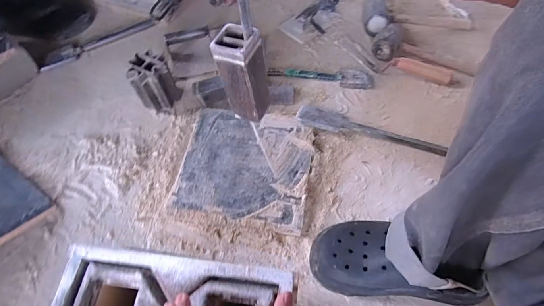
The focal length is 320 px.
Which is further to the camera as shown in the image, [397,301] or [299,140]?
[299,140]

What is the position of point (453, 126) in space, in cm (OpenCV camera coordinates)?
(38.3, -5.5, 66.4)

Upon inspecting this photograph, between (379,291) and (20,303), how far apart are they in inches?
22.76

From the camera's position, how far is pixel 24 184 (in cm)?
60.7

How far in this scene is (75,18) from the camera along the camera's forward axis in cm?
84.8

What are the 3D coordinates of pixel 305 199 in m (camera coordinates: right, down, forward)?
(0.063, 0.087, 0.591)

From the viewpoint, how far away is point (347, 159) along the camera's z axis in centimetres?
64.3

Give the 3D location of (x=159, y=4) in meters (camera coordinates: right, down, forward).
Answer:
(-0.289, -0.382, 0.813)

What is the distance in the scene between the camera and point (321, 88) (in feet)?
2.432

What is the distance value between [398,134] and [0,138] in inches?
33.40

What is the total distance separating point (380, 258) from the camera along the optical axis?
47.1 centimetres

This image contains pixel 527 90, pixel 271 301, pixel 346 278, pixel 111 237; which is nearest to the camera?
pixel 527 90

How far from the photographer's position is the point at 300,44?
82.0 cm

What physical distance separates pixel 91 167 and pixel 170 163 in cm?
16.1

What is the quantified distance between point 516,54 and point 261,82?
0.251 m

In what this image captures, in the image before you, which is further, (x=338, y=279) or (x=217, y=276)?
(x=338, y=279)

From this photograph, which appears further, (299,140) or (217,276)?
(299,140)

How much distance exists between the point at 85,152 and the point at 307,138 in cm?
46.2

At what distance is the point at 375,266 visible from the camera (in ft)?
1.533

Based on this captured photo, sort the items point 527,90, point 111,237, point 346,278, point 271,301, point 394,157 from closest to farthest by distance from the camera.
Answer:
point 527,90, point 271,301, point 346,278, point 111,237, point 394,157

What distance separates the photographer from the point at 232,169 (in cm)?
62.5

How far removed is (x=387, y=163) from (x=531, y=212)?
1.367 ft

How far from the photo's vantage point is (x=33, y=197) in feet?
1.950
